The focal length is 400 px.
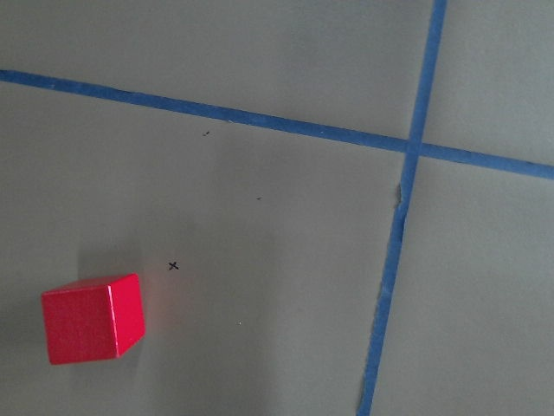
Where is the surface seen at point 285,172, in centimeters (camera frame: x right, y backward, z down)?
(0.6, -31.0, -2.7)

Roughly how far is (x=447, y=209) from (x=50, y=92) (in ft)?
1.064

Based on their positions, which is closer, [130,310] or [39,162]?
[130,310]

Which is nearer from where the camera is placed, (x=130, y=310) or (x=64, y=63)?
(x=130, y=310)

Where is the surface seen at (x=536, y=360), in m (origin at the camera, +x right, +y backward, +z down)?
(0.196, -0.302, 0.116)

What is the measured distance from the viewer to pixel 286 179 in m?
0.310

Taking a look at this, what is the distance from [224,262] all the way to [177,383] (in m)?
0.103

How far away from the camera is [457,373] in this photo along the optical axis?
305mm

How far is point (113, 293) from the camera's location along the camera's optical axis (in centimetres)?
26.9

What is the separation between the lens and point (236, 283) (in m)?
0.312

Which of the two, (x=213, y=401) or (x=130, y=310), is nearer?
(x=130, y=310)

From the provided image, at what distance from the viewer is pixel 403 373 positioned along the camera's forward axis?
1.005 ft

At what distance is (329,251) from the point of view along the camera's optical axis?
0.309 meters

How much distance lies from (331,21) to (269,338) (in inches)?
9.85

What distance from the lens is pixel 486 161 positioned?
303 millimetres

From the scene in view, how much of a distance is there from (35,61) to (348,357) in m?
0.340

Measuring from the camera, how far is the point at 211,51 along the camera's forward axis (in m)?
0.313

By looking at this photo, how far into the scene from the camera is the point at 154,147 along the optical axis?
31.5 centimetres

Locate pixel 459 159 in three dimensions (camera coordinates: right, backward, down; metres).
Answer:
(0.138, -0.304, -0.036)

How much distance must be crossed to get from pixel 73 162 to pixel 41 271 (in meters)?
0.091

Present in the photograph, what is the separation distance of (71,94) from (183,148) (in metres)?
0.101
